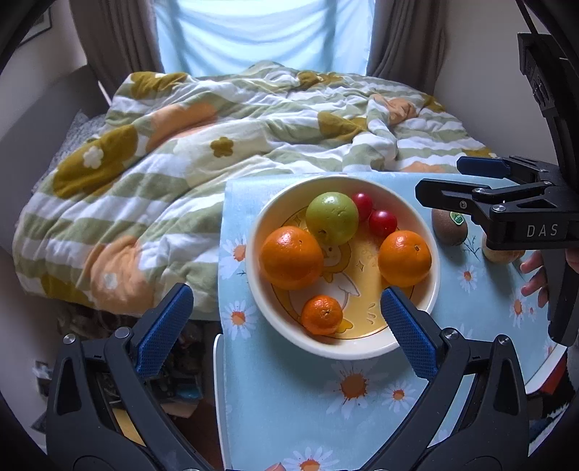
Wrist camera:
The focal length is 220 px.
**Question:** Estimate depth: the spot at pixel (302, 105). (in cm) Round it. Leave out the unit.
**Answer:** 68

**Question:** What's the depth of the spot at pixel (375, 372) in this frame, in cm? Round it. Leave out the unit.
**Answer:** 17

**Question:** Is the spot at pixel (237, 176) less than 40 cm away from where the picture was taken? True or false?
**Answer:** False.

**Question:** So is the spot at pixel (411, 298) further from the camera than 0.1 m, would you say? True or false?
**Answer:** True.

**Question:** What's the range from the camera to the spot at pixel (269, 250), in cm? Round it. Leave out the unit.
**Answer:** 18

